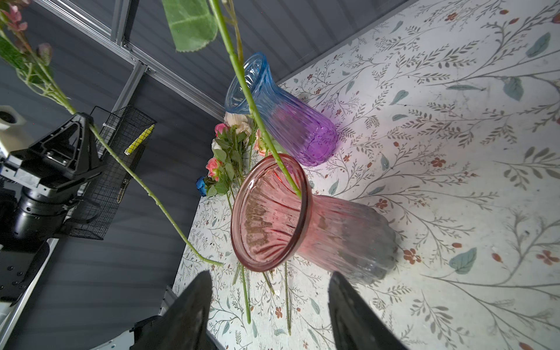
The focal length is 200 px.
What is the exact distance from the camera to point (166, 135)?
0.811 m

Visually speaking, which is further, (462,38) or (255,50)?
(255,50)

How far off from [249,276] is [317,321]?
190 millimetres

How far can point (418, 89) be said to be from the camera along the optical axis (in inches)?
12.91

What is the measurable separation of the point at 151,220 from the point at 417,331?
806 millimetres

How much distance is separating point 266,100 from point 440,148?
259 millimetres

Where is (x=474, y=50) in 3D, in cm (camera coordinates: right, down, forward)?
(30.1, -16.5, 28.9)

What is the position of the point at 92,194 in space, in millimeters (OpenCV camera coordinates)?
(-565, 71, 627)

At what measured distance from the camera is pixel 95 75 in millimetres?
673

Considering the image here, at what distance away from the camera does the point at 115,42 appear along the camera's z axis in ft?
2.288

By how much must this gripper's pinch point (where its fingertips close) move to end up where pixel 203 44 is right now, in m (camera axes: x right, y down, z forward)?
(-0.042, -0.127, 0.033)

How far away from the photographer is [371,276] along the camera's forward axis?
0.244 meters

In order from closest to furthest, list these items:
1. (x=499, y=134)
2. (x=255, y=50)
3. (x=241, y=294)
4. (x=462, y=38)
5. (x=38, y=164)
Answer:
(x=499, y=134) < (x=38, y=164) < (x=462, y=38) < (x=241, y=294) < (x=255, y=50)

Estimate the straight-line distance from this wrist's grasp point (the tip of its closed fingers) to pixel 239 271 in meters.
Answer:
0.446

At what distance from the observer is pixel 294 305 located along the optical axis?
35.4cm

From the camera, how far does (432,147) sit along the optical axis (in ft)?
0.934

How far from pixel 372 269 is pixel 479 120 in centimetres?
23.1

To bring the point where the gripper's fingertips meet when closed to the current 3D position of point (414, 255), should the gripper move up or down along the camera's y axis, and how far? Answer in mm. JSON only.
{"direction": "down", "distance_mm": 53}

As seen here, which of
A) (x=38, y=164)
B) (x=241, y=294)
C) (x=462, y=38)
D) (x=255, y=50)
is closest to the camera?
(x=38, y=164)

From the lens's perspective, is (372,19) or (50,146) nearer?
(50,146)

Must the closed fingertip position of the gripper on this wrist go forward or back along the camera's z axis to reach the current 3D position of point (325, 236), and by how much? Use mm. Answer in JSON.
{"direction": "forward", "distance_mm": 97}

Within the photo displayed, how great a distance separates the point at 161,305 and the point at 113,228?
321 mm

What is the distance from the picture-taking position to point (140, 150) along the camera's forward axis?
611 millimetres

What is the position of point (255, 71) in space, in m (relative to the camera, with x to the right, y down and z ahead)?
(-0.024, -0.153, 0.325)

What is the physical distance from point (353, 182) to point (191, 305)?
33.5 centimetres

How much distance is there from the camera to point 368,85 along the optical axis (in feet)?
1.327

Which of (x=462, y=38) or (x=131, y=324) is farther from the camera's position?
(x=131, y=324)
